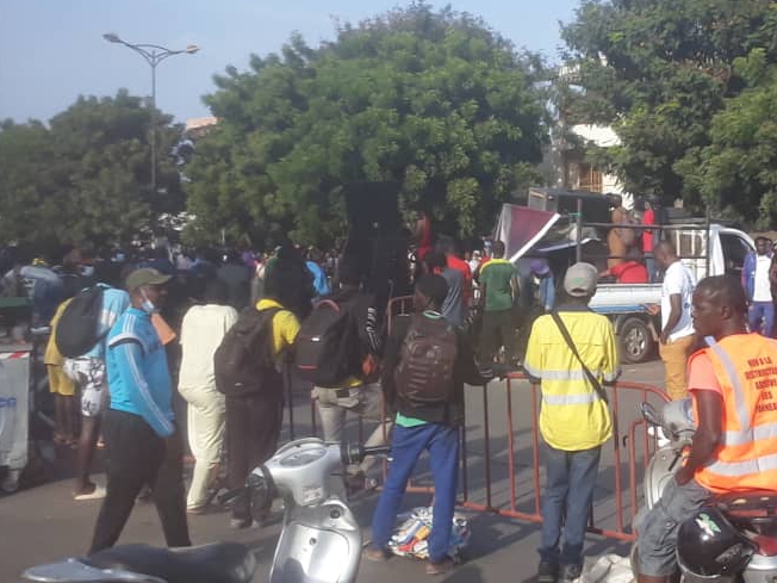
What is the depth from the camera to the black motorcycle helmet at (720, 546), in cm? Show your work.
Edge pixels: (676, 545), (755, 545)
Physical size parallel to the image plane ~ 30.3 cm
Size in the image = 755 - 676 = 79 px
Focal length ~ 1080 px
Distance from the camera = focal length * physical size / size in the image = 1080 * 30.3 / 79 = 414.2 cm
